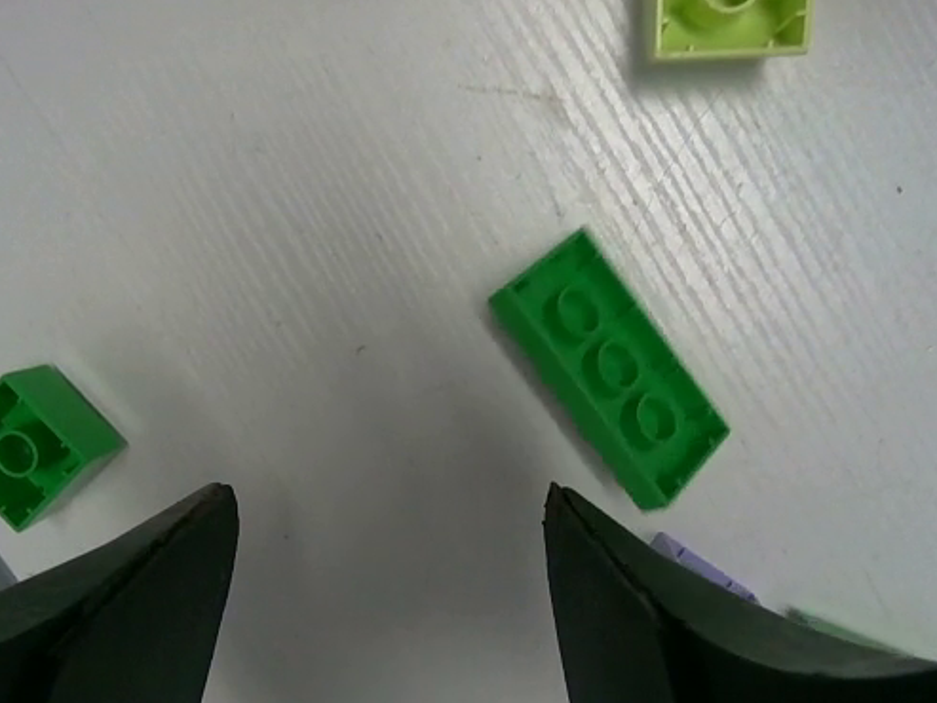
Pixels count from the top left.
Input: In a mirror-image copy of the picture, is the long green lego at (611,367) farther left than the small green lego at (31,445)?
Output: Yes.
Input: If columns are counted from the image's right edge, is the small green lego at (31,445)'s column number minus the long green lego at (611,367)'s positive or negative?
Output: Positive.
